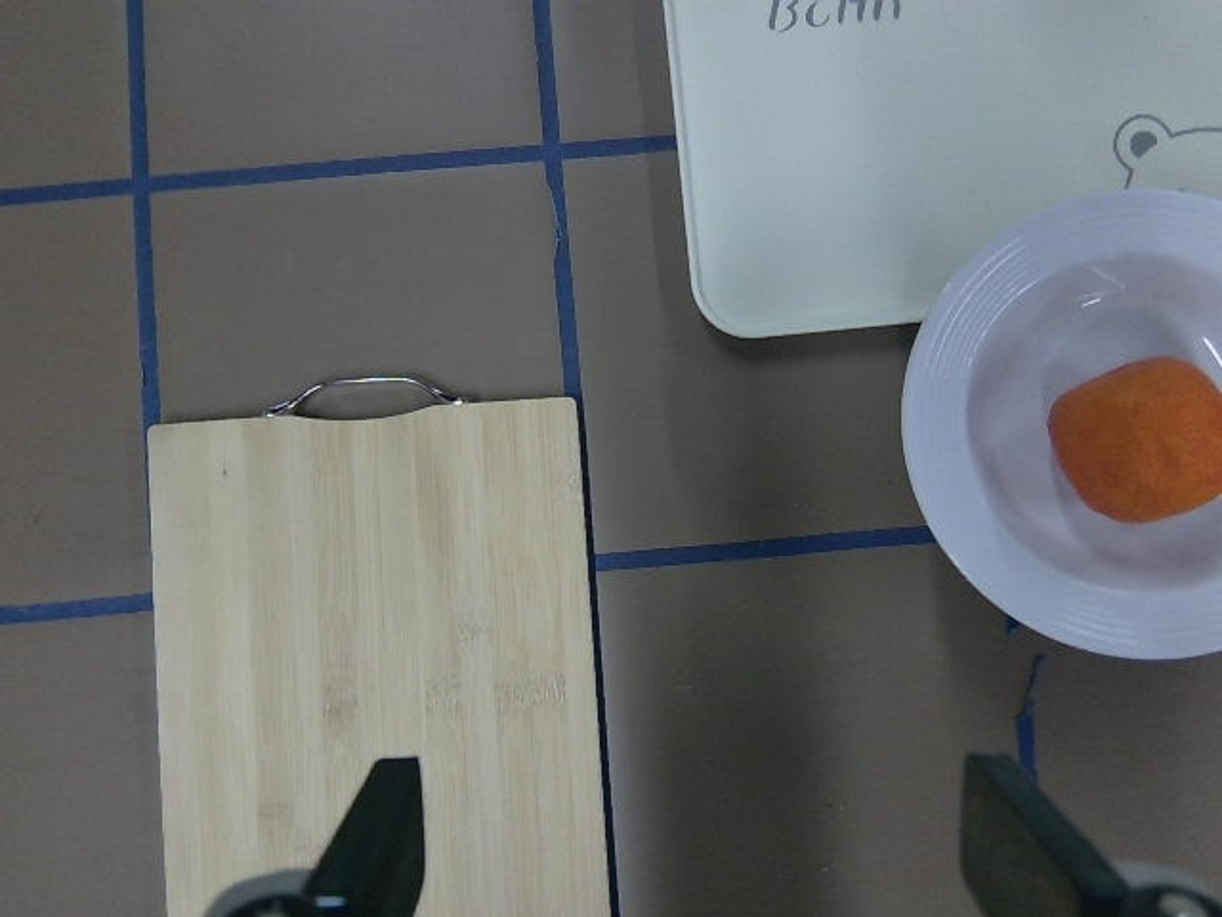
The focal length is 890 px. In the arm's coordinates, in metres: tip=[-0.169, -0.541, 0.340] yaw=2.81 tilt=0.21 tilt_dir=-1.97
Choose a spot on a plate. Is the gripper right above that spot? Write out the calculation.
Plate: at (1100, 285)
Spot straight below the gripper: (637, 622)
Offset right in the image ≈ 0.250 m
Offset up in the image ≈ 0.176 m
Image right, in the arm's axes = (cos(yaw), sin(yaw)) = (cos(2.81), sin(2.81)) = (-0.946, 0.326)
Image up, in the arm's axes = (-sin(yaw), cos(yaw)) = (-0.326, -0.946)
Move = offset right · image right + offset up · image up = 0.250 · (-0.946, 0.326) + 0.176 · (-0.326, -0.946) = (-0.294, -0.085) m
Goal = tip + move = (-0.169, -0.541) + (-0.294, -0.085) = (-0.463, -0.626) m
Distance to move = √((-0.294)² + (-0.085)²) = 0.306 m
Lined up (within 0.02 m)? 0.306 ≥ 0.02, so no
